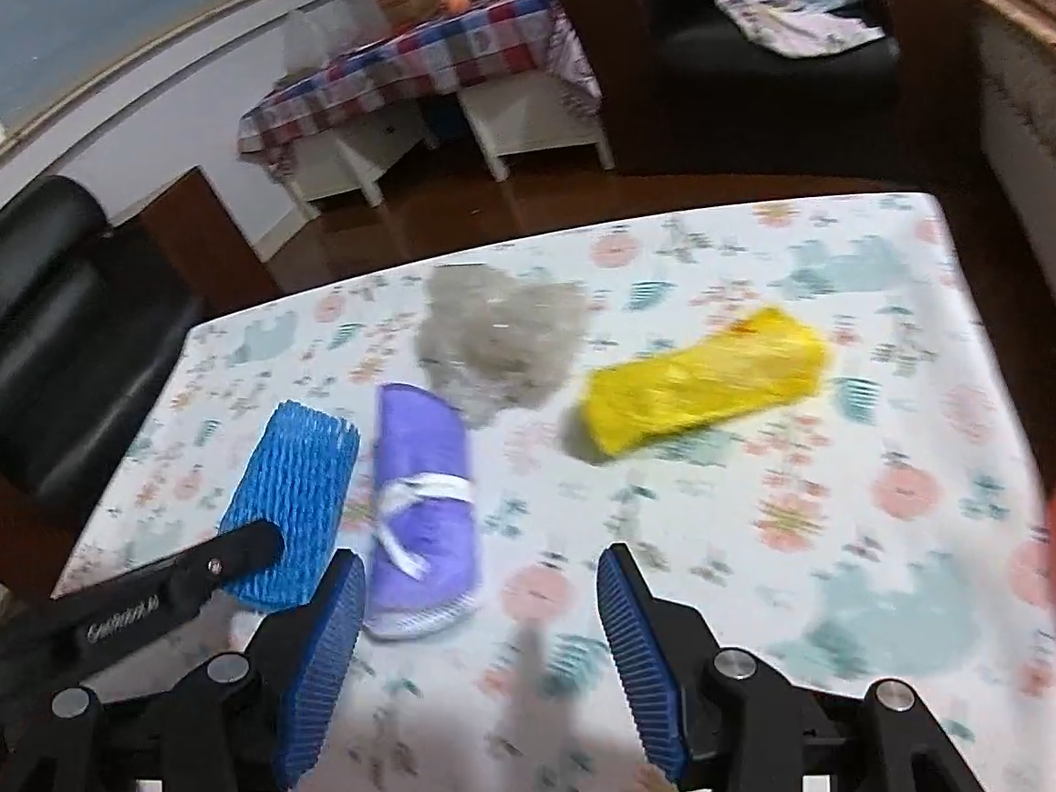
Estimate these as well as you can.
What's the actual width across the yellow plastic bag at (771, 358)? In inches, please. Something like 1.1 in.
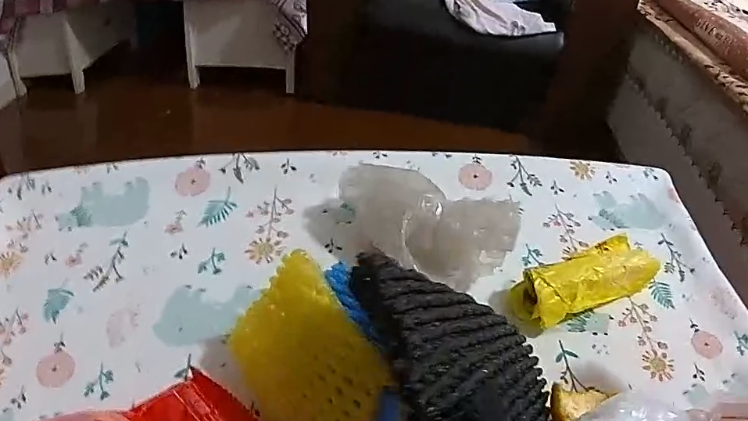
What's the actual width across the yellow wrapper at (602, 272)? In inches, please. Something like 1.2 in.
